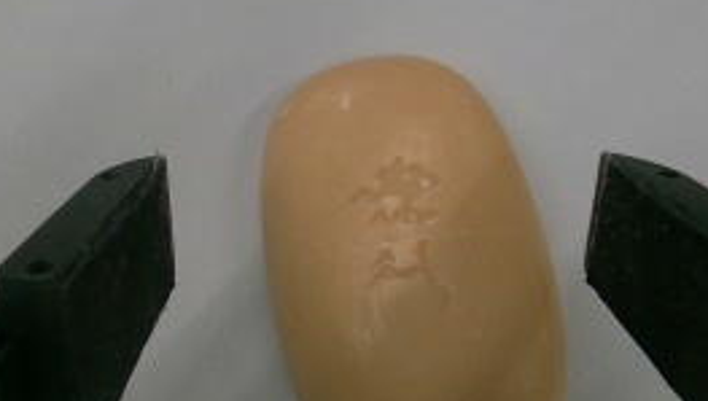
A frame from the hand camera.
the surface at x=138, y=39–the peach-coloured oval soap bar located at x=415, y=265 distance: 103 millimetres
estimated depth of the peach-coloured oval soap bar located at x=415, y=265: 115 millimetres
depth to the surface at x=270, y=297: 126 millimetres
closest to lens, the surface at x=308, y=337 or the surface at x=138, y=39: The surface at x=308, y=337
